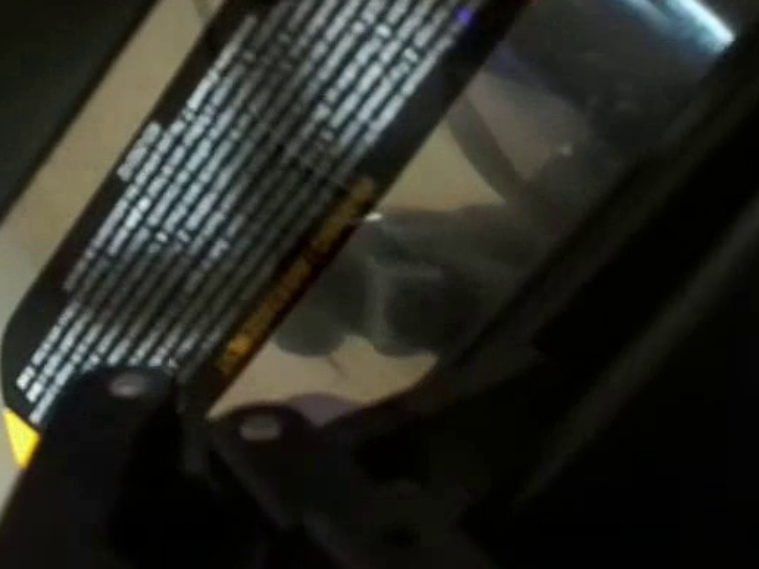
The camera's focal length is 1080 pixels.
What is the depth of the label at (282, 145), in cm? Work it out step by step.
Actual size ≈ 3.5 cm
Endpoints: (181, 66), (366, 211)
Apparent size = √((366 - 181)² + (211 - 66)²) = 235 px
Distance = focal length · actual size / apparent size = 1080 · 3.5 / 235 = 16.1 cm
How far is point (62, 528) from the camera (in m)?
0.103
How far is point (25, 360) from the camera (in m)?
0.185
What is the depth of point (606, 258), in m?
0.122
